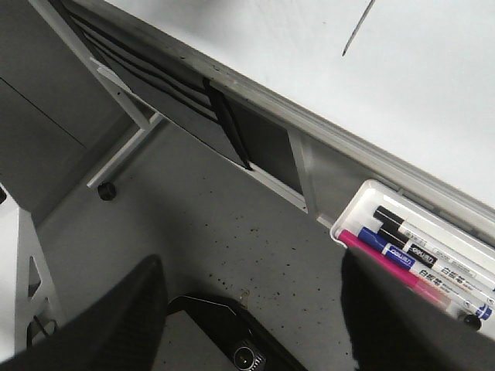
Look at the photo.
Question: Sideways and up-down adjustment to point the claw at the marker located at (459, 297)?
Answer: Slide 0.213 m to the right and 0.177 m down.

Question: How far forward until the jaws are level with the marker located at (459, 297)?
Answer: Close to 0.216 m.

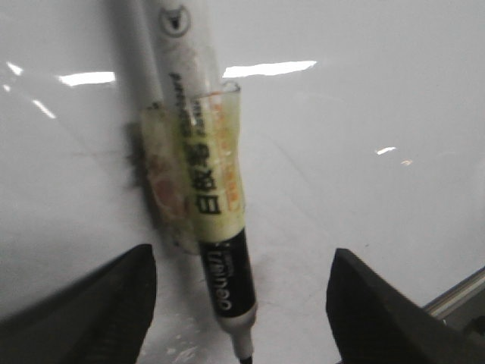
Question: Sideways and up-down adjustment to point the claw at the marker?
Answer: Slide 0.009 m to the left and 0.053 m up.

